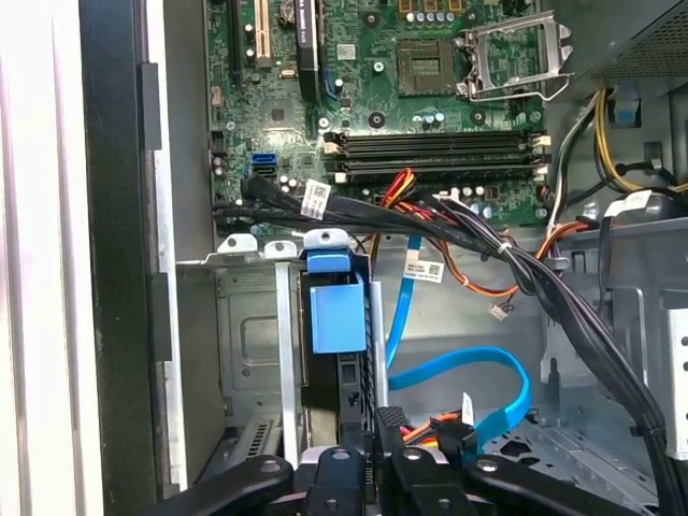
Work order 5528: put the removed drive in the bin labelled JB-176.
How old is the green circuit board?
The photo can't show how old the board is.
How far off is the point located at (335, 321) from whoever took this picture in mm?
167 mm.
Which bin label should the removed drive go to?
JB-176
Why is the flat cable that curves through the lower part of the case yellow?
That flat cable is bright blue, not yellow.
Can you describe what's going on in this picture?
A black gripper is reaching into an open metal computer case, close to a part with a blue plastic piece on it. A green circuit board with dark memory slots sits at the top, and a thick bundle of black cables runs across the middle and down the right side. A bright blue flat cable curves through the lower part of the case.
